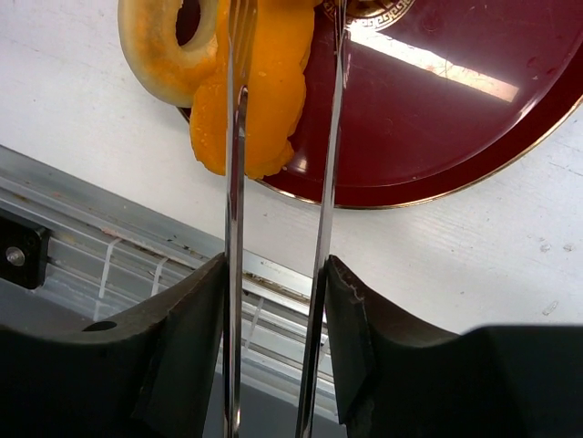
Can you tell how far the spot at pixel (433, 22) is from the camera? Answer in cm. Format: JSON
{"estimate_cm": 22.8}

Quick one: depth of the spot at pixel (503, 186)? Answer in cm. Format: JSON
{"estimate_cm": 25.7}

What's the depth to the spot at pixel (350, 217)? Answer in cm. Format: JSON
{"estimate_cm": 28.3}

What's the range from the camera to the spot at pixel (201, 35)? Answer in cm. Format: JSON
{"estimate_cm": 21.1}

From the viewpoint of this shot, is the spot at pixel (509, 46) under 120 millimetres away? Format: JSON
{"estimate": false}

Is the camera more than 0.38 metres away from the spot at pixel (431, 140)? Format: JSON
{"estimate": false}

